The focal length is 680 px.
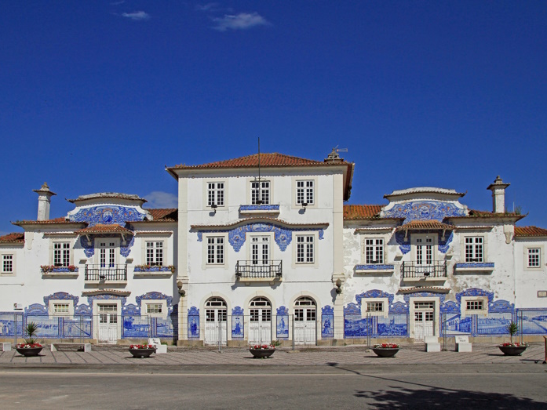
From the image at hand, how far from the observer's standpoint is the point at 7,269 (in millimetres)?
38755

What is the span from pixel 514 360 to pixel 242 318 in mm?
14019

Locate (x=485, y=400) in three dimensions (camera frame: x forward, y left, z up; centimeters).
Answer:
(1770, -549, -508)

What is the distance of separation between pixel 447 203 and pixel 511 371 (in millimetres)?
14112

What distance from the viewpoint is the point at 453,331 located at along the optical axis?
36079mm

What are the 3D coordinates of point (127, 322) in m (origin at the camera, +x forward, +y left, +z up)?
(37.27, 7.97, -6.43)

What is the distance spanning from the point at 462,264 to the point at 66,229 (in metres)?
21.9

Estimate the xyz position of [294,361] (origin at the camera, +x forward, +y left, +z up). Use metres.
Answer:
(28.41, -0.88, -6.53)

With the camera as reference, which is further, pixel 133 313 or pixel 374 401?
pixel 133 313

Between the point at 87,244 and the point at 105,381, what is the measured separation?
666 inches

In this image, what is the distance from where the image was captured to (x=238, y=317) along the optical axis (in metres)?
35.9

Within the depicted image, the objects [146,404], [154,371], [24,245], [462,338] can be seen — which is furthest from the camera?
[24,245]

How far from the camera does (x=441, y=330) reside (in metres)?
36.0

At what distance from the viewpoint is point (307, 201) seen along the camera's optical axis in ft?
120

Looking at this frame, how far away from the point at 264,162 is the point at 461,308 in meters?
13.1

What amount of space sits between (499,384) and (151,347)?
52.9ft

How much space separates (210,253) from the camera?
3659 centimetres

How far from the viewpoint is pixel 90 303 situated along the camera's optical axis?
124 ft

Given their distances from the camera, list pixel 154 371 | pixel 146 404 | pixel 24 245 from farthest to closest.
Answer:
pixel 24 245
pixel 154 371
pixel 146 404

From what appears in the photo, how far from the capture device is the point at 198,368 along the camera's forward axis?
26432 mm

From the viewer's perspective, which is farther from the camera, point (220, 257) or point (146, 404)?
point (220, 257)

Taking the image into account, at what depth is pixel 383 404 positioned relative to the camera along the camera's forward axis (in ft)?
56.6

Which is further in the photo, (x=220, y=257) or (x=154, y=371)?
(x=220, y=257)
